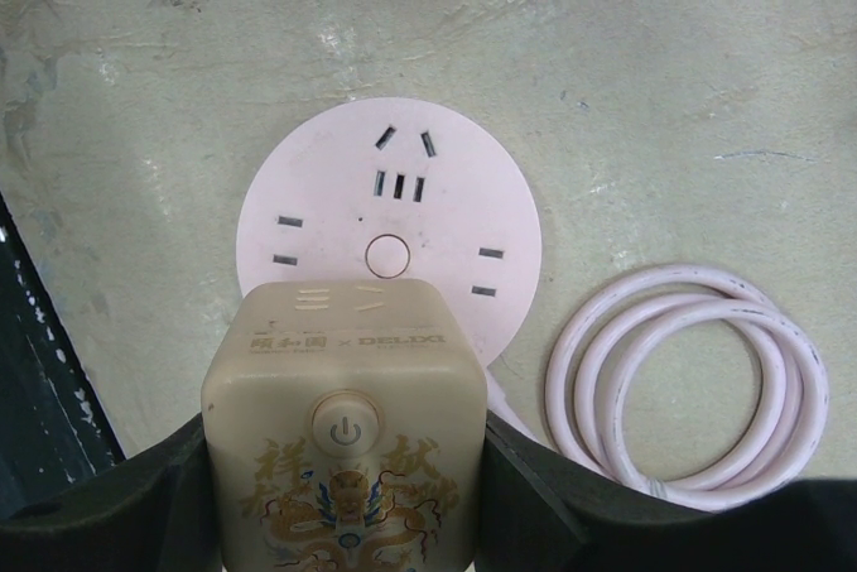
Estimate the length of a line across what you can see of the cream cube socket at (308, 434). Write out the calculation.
Actual size ≈ 5.2 cm
Edges: (207, 438), (483, 428)
Size in pixels = √((483 - 207)² + (438 - 428)²) = 276 px
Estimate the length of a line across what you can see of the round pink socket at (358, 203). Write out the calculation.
Actual size ≈ 9.6 cm
Edges: (256, 174), (539, 257)
Size in pixels = √((539 - 256)² + (257 - 174)²) = 295 px
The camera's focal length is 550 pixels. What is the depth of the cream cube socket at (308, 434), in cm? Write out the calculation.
Distance = focal length × actual size / size in pixels = 550 × 5.2 / 276 = 10.4 cm
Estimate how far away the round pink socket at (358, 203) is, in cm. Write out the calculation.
Distance = focal length × actual size / size in pixels = 550 × 9.6 / 295 = 17.9 cm
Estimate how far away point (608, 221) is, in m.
0.204
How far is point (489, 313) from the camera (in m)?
0.182
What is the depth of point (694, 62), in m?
0.193
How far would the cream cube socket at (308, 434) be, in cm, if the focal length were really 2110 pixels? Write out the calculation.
Distance = focal length × actual size / size in pixels = 2110 × 5.2 / 276 = 39.8 cm
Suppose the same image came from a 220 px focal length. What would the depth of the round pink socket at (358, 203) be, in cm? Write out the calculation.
Distance = focal length × actual size / size in pixels = 220 × 9.6 / 295 = 7.2 cm
